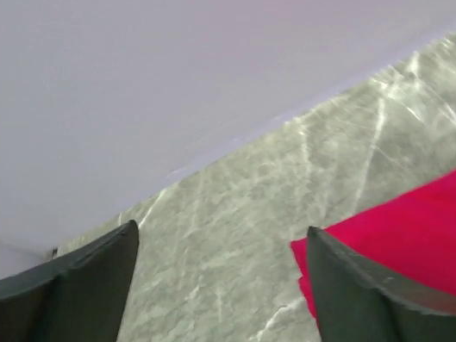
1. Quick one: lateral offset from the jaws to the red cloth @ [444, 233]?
It comes to 12.8 cm right.
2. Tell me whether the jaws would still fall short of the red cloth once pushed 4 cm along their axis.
no
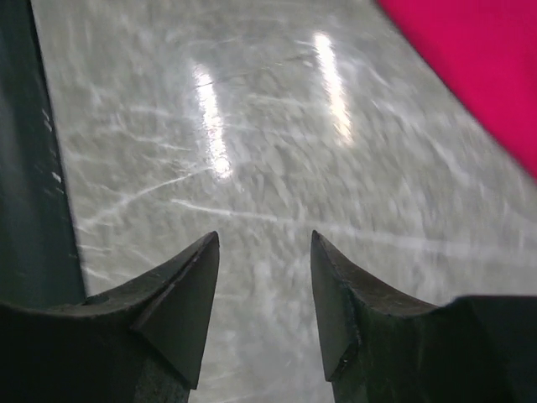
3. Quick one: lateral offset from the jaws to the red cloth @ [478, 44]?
It comes to 17.0 cm right.
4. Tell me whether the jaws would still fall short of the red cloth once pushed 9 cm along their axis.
yes
